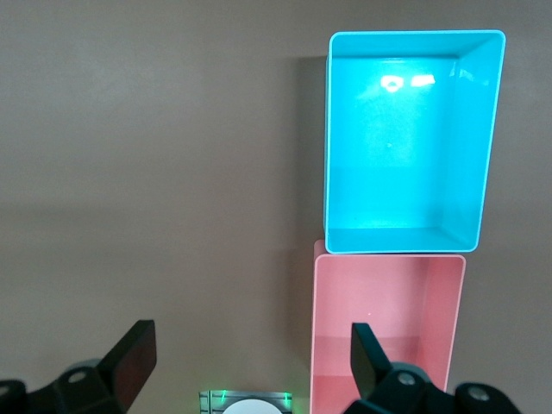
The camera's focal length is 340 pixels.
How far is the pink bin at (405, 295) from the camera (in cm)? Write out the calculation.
Real size: about 25.5 cm
Edges: (312, 327), (453, 331)
Size in the image = sqrt((453 - 312)^2 + (331 - 327)^2) = 141 px
Depth = focal length * real size / size in the image = 340 * 25.5 / 141 = 61.5 cm
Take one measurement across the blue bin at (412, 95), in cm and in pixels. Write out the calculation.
Real size: about 32.5 cm
Edges: (412, 252), (416, 32)
Size in the image = sqrt((416 - 412)^2 + (252 - 32)^2) = 220 px
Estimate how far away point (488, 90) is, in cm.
48.3
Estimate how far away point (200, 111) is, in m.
0.572
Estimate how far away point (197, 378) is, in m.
0.698
